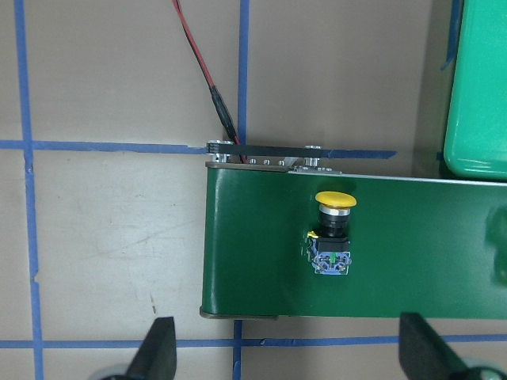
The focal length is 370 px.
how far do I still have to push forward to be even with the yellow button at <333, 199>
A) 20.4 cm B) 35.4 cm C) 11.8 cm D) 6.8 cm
A) 20.4 cm
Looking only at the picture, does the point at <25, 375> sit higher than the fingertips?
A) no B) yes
A) no
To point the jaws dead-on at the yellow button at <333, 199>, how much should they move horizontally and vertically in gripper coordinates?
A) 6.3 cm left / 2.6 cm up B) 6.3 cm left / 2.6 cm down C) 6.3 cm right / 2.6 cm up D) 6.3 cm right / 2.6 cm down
C) 6.3 cm right / 2.6 cm up
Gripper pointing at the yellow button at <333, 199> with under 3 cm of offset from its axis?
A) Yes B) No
B) No
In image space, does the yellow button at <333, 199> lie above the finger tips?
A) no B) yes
B) yes
